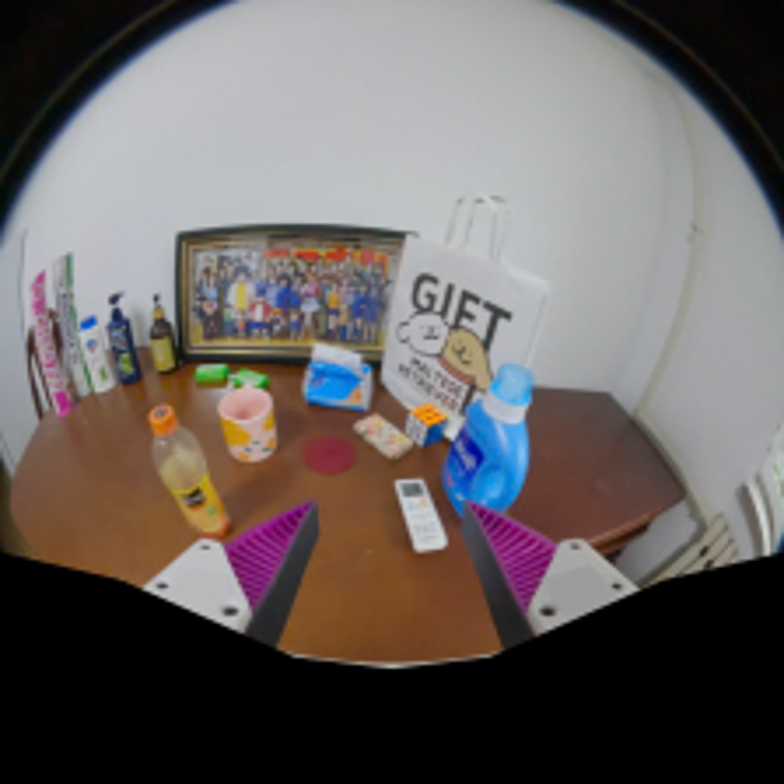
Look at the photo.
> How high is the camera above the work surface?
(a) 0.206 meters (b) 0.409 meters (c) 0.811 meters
b
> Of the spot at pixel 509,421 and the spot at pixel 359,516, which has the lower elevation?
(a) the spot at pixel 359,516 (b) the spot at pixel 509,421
a
